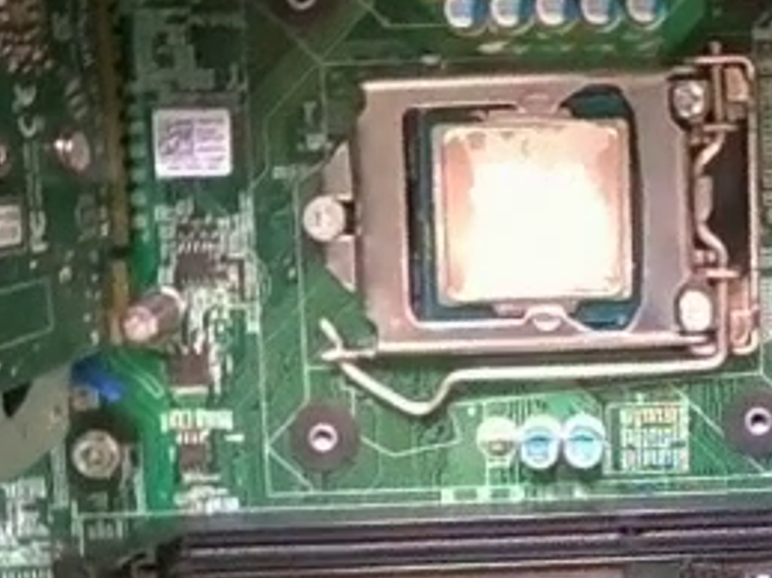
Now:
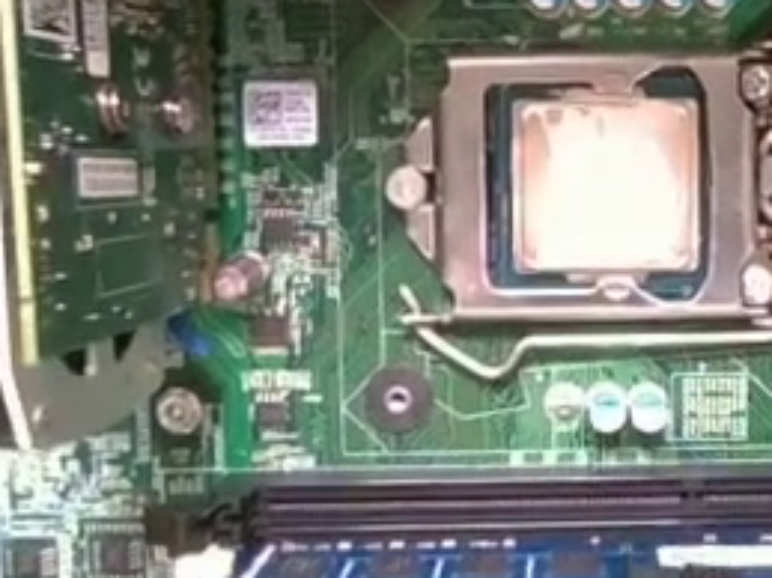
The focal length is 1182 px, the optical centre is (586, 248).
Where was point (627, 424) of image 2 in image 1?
[561, 460]
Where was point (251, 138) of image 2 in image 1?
[163, 169]
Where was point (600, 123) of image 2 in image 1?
[525, 146]
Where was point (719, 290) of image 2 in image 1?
[655, 318]
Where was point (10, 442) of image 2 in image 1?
out of view
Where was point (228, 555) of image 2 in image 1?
out of view
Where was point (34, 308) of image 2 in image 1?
out of view
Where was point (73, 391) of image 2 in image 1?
out of view
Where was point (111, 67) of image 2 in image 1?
out of view
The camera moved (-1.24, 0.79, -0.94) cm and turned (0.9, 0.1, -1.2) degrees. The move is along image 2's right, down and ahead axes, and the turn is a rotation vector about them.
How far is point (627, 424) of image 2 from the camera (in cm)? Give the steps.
Same point in image 1: (561, 460)
Lens distortion: small
Without the rotation = (561, 460) rotated by (-0.9, -0.1, 1.2) degrees = (554, 479)
Disparity in x = 554 - 627 = -73 px
Pixels from centre = 554 - 586 = -32 px
Depth = (focal length · move right - pixels from centre · move ahead) / disparity = (1182 · (-1.24) - (-32) · (-0.94)) / (-73) = (-1465.68 - 30.08) / (-73) = -1495.76 / (-73) = 20.5 cm
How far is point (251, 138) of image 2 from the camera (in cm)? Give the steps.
Same point in image 1: (163, 169)
Lens distortion: small
Without the rotation = (163, 169) rotated by (-0.9, -0.1, 1.2) degrees = (163, 179)
Disparity in x = 163 - 251 = -88 px
Pixels from centre = 163 - 586 = -423 px
Depth = (focal length · move right - pixels from centre · move ahead) / disparity = (1182 · (-1.24) - (-423) · (-0.94)) / (-88) = (-1465.68 - 397.62) / (-88) = -1863.3 / (-88) = 21.2 cm
